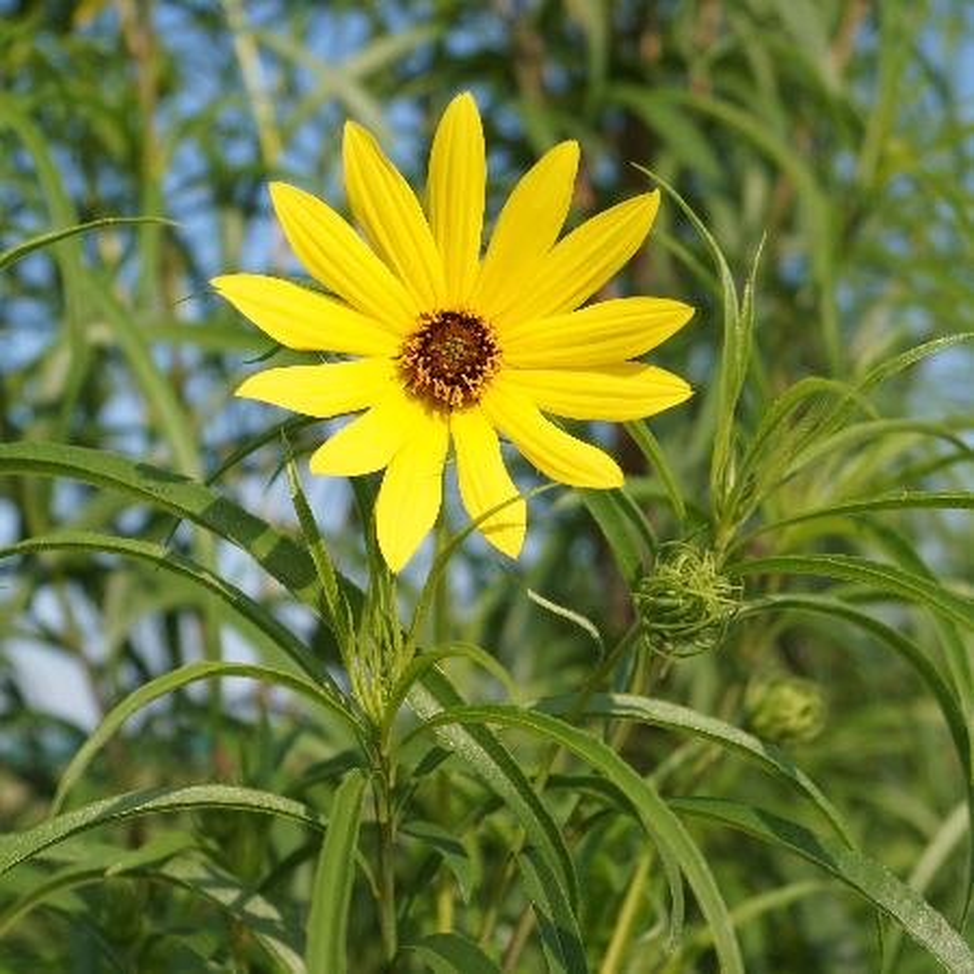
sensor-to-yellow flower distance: 34.1 centimetres
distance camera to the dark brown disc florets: 33.7 centimetres
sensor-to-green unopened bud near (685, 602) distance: 31.4 centimetres
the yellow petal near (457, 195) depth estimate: 33.7 centimetres
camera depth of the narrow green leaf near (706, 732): 32.3 centimetres
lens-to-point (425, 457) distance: 33.3 centimetres
